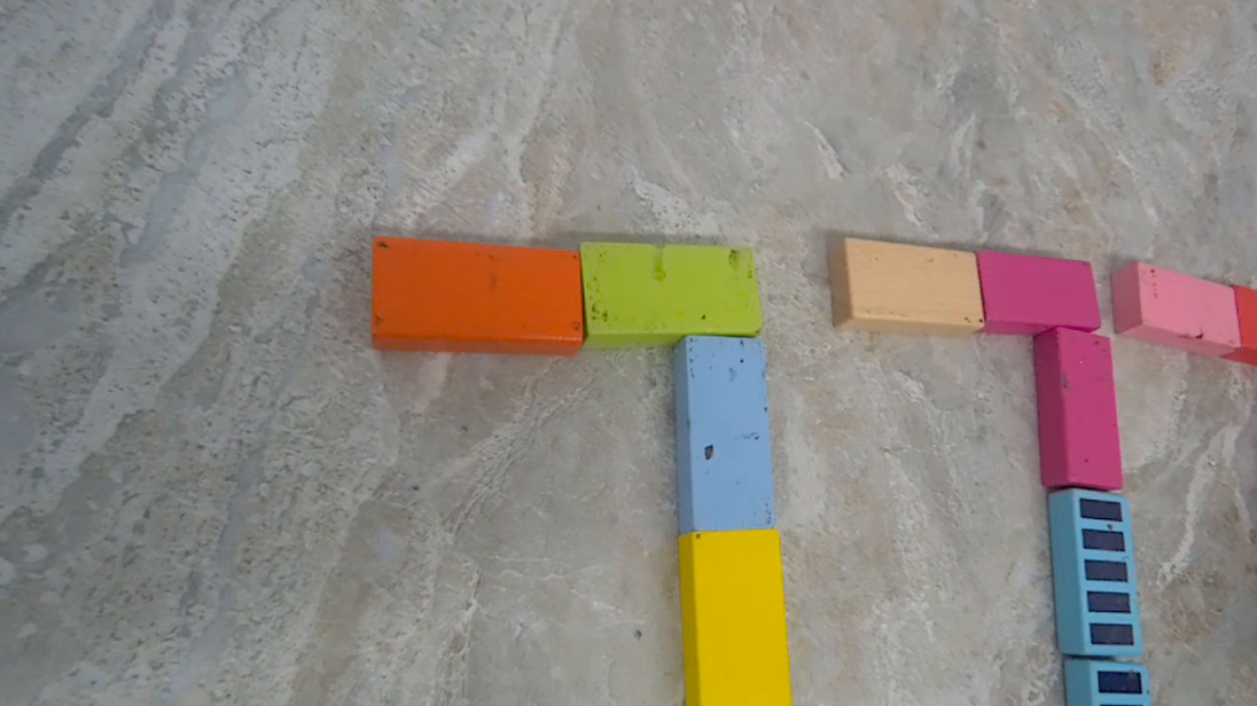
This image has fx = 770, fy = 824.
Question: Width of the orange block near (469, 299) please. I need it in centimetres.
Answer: approximately 3.1 cm

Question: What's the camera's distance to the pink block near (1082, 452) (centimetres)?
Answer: approximately 30.3 cm

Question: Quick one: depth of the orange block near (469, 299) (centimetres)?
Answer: approximately 23.2 cm

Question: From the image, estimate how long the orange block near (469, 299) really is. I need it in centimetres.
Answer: approximately 6.0 cm

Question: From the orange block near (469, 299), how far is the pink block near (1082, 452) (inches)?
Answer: approximately 9.2 in

